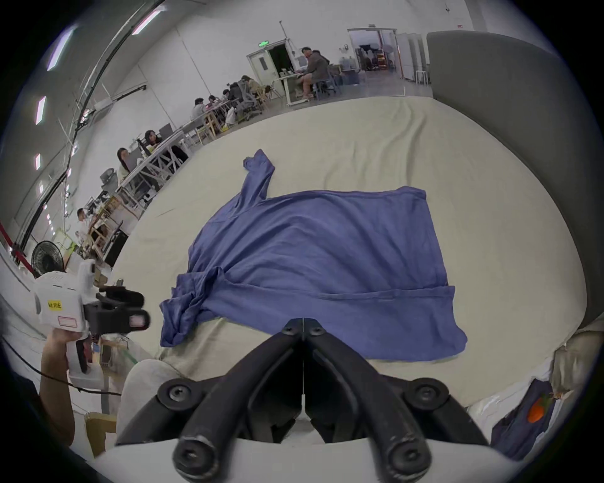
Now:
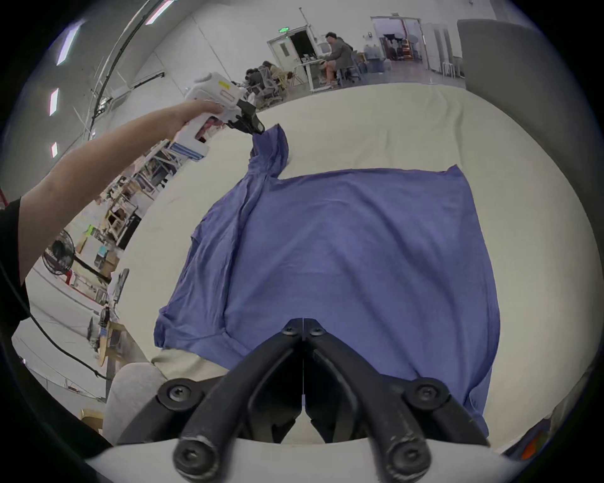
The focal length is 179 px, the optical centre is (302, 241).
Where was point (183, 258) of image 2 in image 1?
[181, 264]
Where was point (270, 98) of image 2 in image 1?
[249, 112]
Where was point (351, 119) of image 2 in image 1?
[324, 136]
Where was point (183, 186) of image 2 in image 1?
[172, 200]
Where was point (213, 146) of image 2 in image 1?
[196, 161]
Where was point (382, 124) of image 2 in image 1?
[350, 141]
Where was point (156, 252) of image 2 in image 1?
[151, 262]
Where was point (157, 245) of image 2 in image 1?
[152, 256]
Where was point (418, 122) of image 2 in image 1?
[382, 137]
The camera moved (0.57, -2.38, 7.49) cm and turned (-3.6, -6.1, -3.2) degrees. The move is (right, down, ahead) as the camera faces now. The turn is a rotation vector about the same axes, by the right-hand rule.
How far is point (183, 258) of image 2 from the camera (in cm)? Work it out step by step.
Match in image 1: (181, 264)
Lens distortion: too large to triangulate
Depth ≈ 38.0 cm
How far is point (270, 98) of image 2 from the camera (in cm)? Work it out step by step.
Match in image 1: (249, 112)
Lens distortion: too large to triangulate
Depth ≈ 352.5 cm
